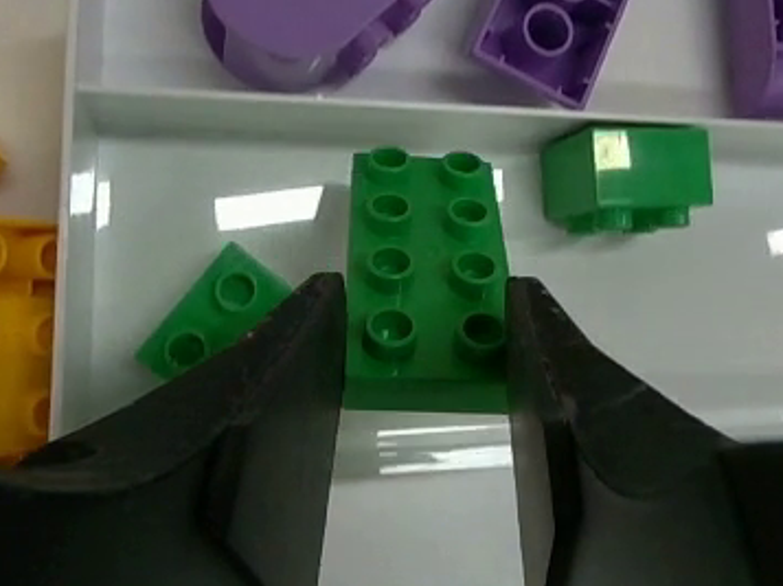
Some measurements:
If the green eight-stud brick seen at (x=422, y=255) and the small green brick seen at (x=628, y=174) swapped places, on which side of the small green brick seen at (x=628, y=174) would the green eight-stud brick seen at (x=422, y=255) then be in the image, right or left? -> Right.
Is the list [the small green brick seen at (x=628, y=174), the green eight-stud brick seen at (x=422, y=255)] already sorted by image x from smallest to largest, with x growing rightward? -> No.
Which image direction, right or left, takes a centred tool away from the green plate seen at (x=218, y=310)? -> Right.
